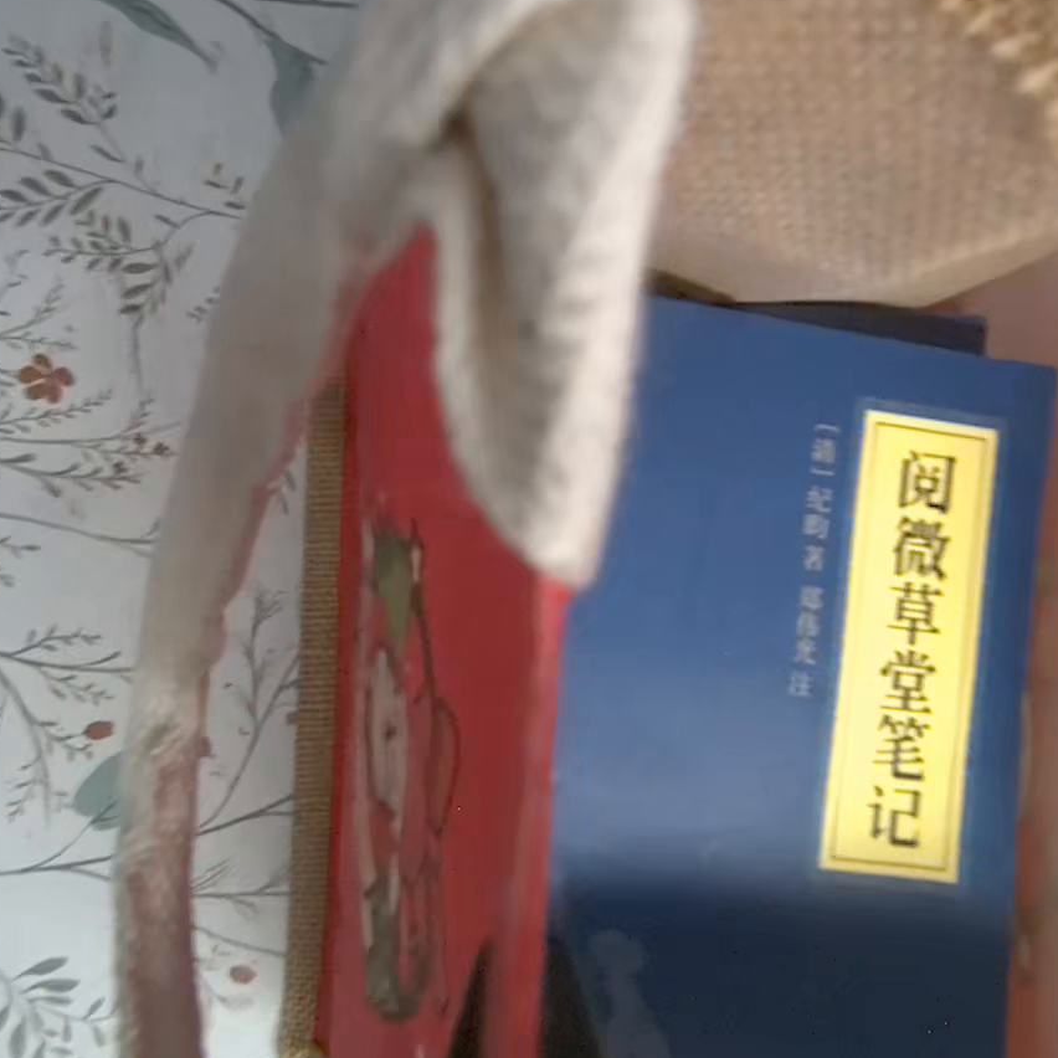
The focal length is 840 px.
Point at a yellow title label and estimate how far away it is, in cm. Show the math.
Pixel: (928, 463)
Edge pixels: (840, 640), (978, 652)
Apparent size = √((978 - 840)² + (652 - 640)²) = 139 px
Actual size ≈ 2.9 cm
Depth = focal length · actual size / apparent size = 840 · 2.9 / 139 = 17.5 cm
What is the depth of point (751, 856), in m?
0.162
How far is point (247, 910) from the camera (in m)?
0.272
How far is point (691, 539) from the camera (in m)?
0.162
